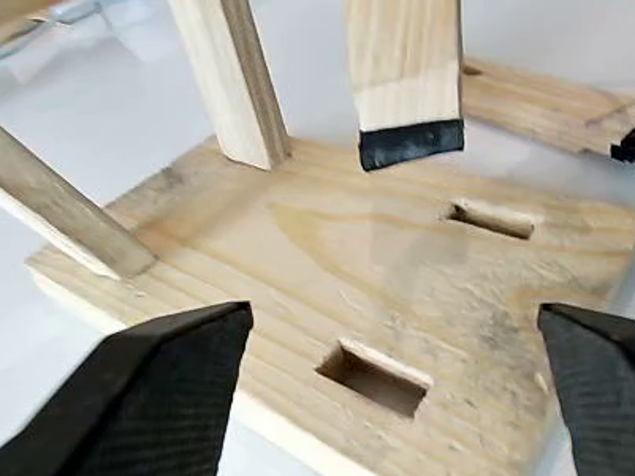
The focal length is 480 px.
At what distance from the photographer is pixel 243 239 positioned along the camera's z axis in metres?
0.215

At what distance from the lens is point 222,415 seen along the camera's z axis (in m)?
0.088

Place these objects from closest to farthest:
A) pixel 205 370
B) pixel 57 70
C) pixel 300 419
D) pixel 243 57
1. pixel 205 370
2. pixel 300 419
3. pixel 243 57
4. pixel 57 70

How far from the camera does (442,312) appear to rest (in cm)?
15.7

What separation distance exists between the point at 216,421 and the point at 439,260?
0.375 feet

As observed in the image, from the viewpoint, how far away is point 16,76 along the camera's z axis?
625 mm

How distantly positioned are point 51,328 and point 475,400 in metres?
0.199

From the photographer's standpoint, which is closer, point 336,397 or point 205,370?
point 205,370

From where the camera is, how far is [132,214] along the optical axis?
253 mm

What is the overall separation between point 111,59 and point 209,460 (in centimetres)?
58.4

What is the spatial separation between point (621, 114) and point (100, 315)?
259 mm

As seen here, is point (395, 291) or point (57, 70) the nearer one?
point (395, 291)

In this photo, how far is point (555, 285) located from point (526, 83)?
6.38 inches

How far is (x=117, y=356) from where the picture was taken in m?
0.071

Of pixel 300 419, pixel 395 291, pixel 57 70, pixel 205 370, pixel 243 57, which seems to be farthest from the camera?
pixel 57 70

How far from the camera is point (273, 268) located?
0.638 ft

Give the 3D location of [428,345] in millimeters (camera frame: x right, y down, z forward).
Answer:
(36, 35, 149)

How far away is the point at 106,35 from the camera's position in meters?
0.669

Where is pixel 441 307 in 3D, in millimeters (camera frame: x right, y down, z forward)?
(42, 24, 159)

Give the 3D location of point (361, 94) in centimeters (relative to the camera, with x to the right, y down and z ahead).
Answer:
(1.5, -4.7, 16.1)

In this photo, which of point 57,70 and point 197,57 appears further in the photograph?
point 57,70

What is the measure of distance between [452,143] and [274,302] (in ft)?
0.278

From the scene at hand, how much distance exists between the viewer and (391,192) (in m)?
0.216
